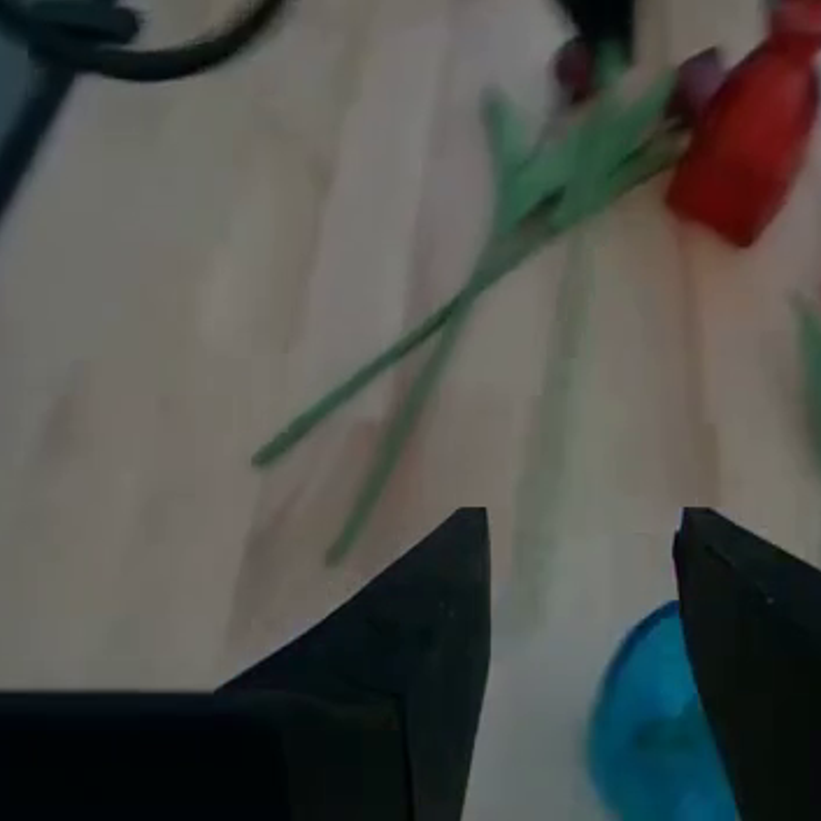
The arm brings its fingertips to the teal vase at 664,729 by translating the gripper 1.0 in to the right, 3.5 in down and 2.2 in forward.
